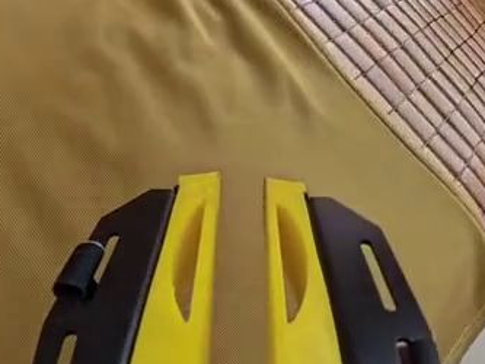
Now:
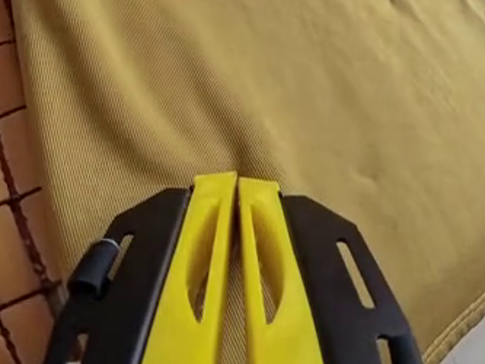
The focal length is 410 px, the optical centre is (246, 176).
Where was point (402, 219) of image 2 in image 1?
out of view
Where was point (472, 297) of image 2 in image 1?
out of view
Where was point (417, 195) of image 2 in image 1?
out of view
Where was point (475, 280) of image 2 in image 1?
out of view
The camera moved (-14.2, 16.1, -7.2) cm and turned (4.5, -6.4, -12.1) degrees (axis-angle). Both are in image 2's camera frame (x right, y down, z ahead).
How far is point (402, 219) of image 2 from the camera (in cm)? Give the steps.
Same point in image 1: out of view, so can't triangulate
Depth: about 22.4 cm
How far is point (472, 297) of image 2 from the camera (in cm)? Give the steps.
Same point in image 1: out of view, so can't triangulate
Depth: about 24.4 cm
